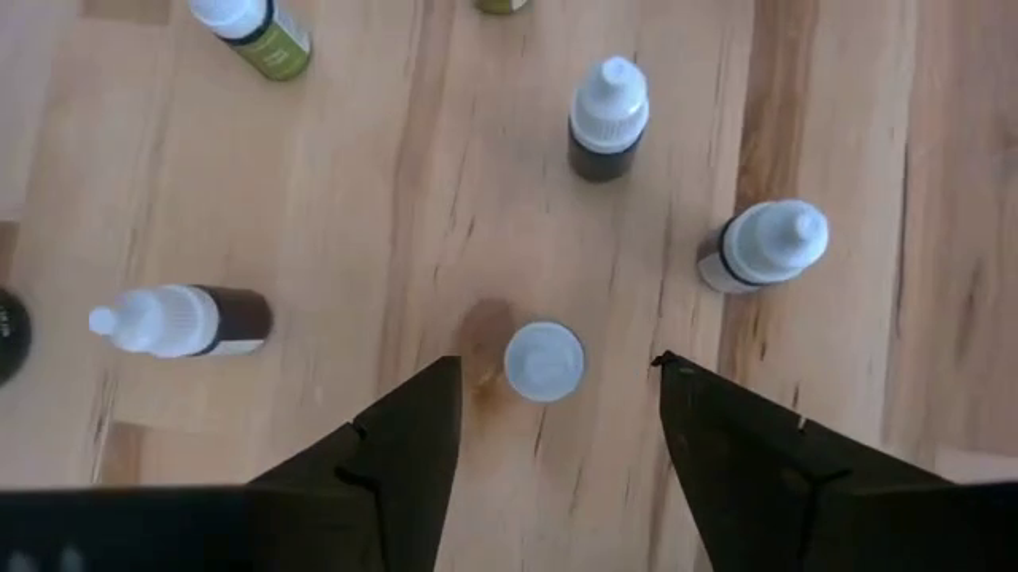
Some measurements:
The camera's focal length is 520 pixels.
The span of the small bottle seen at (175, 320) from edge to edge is 1.7cm.
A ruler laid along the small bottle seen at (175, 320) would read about 4.7cm.
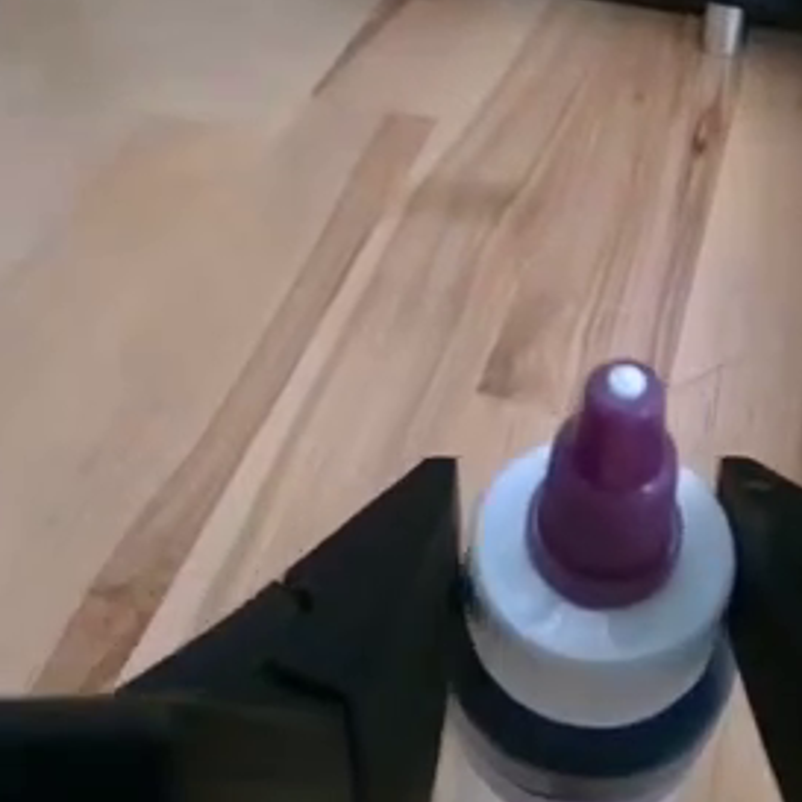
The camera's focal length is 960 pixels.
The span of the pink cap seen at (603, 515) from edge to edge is 1.2cm.
